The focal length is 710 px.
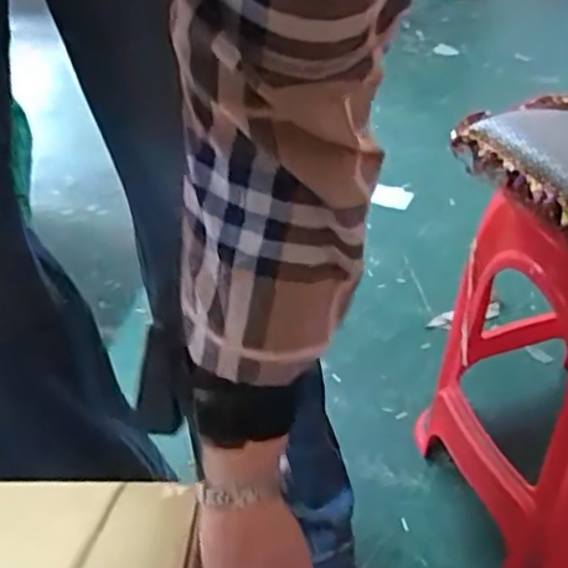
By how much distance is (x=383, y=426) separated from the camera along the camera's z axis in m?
1.05

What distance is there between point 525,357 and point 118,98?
0.83 meters

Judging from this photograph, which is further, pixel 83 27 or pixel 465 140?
pixel 465 140

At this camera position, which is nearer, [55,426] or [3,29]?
[3,29]

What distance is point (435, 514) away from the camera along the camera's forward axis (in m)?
0.91

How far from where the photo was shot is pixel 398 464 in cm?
98.7

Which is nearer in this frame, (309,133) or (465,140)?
(309,133)

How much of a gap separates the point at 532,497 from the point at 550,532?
1.67 inches

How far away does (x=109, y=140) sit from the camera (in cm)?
61.6

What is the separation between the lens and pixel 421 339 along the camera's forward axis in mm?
1198

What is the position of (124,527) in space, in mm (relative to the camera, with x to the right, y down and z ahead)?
(-110, 171, 497)

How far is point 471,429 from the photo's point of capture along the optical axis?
0.83 m

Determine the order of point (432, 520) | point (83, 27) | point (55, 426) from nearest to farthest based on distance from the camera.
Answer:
point (83, 27) < point (55, 426) < point (432, 520)

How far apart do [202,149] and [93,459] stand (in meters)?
0.39

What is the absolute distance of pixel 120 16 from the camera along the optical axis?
560mm

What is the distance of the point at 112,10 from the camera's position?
22.12 inches

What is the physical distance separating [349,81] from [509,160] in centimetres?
38.5

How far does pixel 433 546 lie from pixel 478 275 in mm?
356

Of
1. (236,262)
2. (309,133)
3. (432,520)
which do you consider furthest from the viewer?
(432,520)

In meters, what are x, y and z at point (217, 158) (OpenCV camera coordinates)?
(-0.031, -0.060, 0.366)

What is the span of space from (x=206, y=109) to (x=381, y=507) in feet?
2.33

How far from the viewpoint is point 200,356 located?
15.88 inches

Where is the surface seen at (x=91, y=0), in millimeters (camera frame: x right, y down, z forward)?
(-135, -201, 567)
